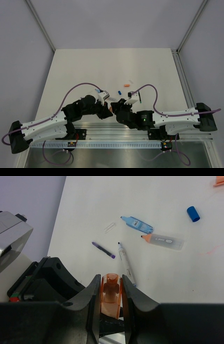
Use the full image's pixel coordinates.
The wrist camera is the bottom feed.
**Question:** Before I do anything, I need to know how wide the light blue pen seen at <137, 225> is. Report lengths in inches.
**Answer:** 1.0 in

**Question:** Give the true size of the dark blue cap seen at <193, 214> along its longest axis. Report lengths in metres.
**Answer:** 0.034 m

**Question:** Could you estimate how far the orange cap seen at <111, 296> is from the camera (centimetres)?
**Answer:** 14.7 cm

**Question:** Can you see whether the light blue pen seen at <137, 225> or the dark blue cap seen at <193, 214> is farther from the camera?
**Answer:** the light blue pen

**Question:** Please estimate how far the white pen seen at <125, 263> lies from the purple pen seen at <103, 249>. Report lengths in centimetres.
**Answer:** 9.8 cm

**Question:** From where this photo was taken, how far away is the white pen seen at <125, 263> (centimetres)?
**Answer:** 35.5 cm

